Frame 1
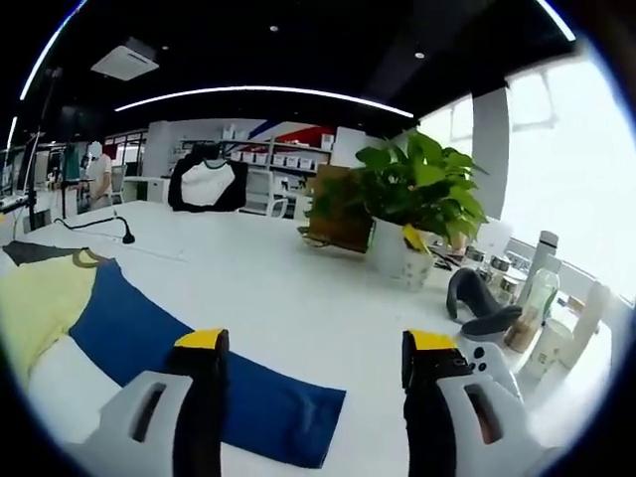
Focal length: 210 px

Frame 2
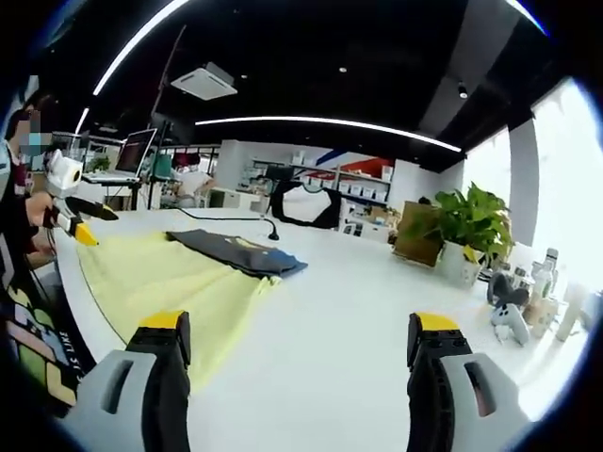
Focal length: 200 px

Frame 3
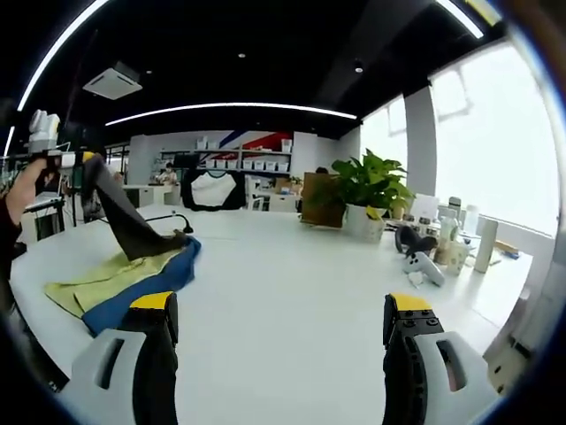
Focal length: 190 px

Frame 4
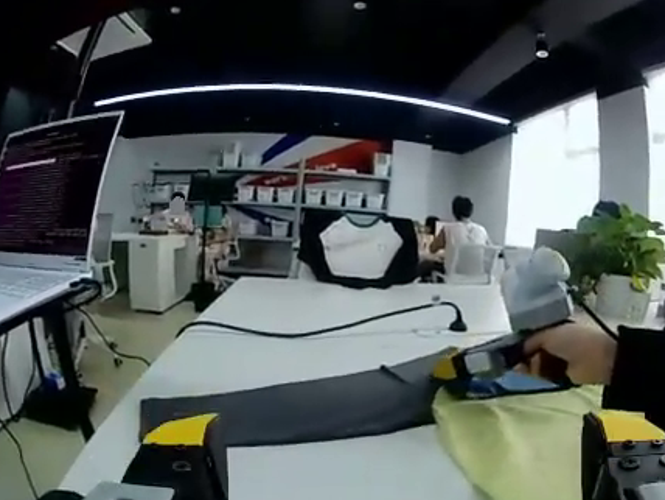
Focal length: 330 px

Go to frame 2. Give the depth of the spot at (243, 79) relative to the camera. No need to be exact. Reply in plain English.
Depth: 109 inches.

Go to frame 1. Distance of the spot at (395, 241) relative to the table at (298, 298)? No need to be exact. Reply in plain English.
10 inches

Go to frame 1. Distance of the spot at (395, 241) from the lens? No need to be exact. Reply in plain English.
Around 18 inches.

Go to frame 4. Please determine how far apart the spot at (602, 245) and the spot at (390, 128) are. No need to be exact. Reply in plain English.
My estimate is 194 inches.

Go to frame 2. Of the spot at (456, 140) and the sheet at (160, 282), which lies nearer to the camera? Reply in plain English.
That's the sheet at (160, 282).

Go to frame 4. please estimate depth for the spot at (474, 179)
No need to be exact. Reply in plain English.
Maybe 200 inches.

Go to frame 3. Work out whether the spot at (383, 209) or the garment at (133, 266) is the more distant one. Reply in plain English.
The more distant is the spot at (383, 209).

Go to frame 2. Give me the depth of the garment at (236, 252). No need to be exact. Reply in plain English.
17 inches, roughly.

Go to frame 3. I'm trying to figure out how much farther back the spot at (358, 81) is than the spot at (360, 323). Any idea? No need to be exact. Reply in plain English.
Looks like 83 inches.

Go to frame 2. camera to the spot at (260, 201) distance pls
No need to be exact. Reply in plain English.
It's about 169 inches away.

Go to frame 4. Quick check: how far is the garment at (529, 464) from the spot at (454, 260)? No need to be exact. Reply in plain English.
I'd say 110 inches.

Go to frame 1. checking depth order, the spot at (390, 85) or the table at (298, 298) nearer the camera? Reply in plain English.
The table at (298, 298), it seems.

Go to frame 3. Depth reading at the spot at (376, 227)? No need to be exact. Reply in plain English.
It's about 25 inches away.

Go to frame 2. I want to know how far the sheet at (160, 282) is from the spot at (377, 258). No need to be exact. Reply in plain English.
I'd say 26 inches.

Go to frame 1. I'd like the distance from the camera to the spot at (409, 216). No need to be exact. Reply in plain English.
It's roughly 17 inches from the lens.

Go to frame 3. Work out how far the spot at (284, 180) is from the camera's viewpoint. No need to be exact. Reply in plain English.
It's about 130 inches away.

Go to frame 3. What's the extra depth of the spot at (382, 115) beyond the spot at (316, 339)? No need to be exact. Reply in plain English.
108 inches more distance.

